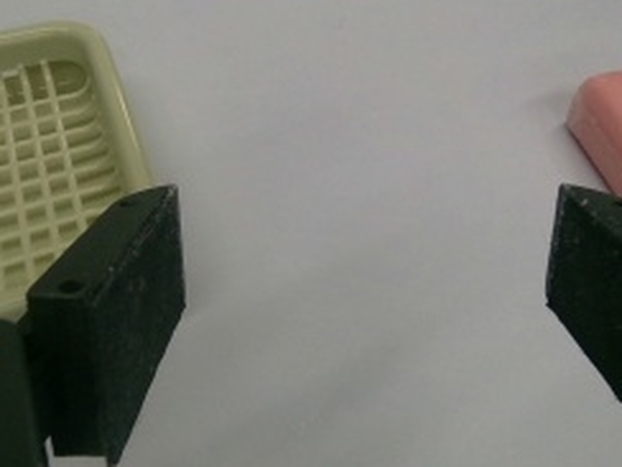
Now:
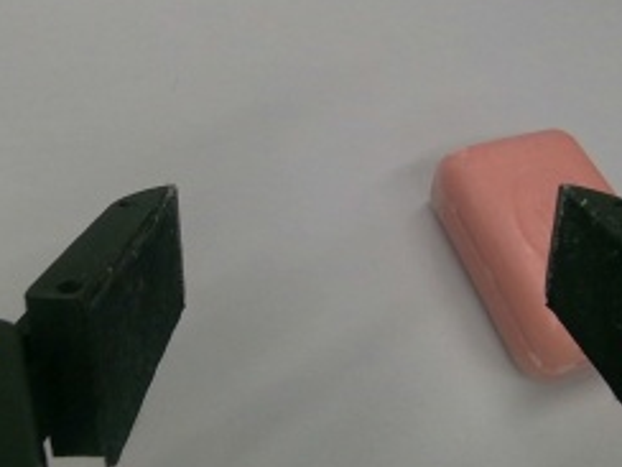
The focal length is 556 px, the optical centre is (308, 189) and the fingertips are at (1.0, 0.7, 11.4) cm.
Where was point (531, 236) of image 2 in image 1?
out of view
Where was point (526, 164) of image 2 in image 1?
out of view
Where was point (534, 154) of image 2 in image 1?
out of view
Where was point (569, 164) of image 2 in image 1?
out of view
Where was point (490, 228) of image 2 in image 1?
out of view
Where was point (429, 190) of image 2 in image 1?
[568, 109]
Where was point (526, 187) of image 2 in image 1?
out of view
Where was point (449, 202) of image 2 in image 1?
[590, 116]
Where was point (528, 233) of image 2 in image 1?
out of view
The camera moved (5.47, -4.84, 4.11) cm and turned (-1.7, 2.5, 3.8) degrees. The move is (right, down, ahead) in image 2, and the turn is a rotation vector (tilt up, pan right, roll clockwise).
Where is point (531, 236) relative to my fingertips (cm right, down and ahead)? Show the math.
Match in image 1: out of view, so can't triangulate
Depth ~ 17.0 cm
Right of the camera = (x - centre x) * depth / focal length = (531 - 308) * 17.0 / 556 = 6.8 cm
Down from the camera = (y - centre y) * depth / focal length = (236 - 189) * 17.0 / 556 = 1.4 cm
From the fingertips = (right, down, depth) - fingertips = (6.8, 1.4, 17.0) - (1.0, 0.7, 11.4) = (5.8, 0.7, 5.6) cm
Would the fingertips close on that exact spot? no
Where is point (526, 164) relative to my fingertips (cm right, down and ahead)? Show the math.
Match in image 1: out of view, so can't triangulate
Depth ~ 18.7 cm
Right of the camera = (x - centre x) * depth / focal length = (526 - 308) * 18.7 / 556 = 7.3 cm
Down from the camera = (y - centre y) * depth / focal length = (164 - 189) * 18.7 / 556 = -0.8 cm
From the fingertips = (right, down, depth) - fingertips = (7.3, -0.8, 18.7) - (1.0, 0.7, 11.4) = (6.3, -1.5, 7.3) cm
Would the fingertips close on that exact spot? no
